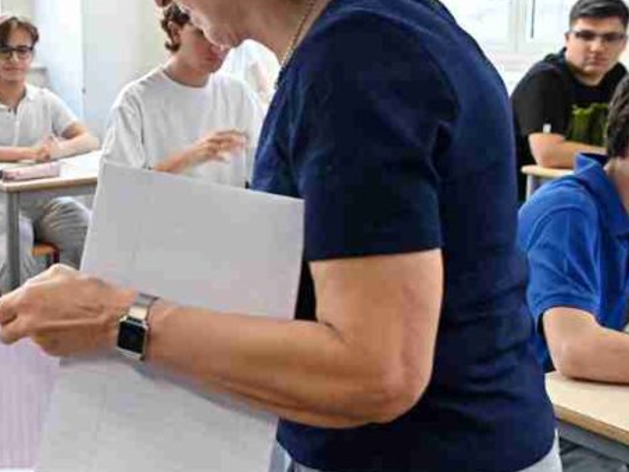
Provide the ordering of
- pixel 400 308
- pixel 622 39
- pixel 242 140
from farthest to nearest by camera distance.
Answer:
pixel 622 39 > pixel 242 140 > pixel 400 308

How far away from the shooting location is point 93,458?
1071 millimetres

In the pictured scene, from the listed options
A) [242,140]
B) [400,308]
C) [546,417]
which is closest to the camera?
[400,308]

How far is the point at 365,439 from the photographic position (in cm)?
108

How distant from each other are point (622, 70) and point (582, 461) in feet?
8.91

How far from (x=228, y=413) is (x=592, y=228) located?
1075 millimetres

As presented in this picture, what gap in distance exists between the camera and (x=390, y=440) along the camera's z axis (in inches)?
42.3

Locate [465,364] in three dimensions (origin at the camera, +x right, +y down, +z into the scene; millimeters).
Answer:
(135, 116, 1066)

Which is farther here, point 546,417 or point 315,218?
point 546,417

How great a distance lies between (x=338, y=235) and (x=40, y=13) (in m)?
5.92

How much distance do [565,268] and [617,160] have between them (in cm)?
25

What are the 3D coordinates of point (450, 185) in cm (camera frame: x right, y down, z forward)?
(12, -4, 101)

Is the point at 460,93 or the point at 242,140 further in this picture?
the point at 242,140

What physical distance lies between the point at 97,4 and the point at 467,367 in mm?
5429

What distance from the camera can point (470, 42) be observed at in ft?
3.55

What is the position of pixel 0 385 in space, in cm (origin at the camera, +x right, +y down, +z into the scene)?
(-34, 16, 122)

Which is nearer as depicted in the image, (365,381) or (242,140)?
(365,381)

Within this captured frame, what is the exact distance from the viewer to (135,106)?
338 cm

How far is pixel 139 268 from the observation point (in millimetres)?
1053

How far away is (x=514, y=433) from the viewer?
3.68 ft

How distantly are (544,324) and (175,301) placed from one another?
40.7 inches

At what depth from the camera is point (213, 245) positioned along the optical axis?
1052 millimetres

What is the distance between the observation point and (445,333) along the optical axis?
105 centimetres
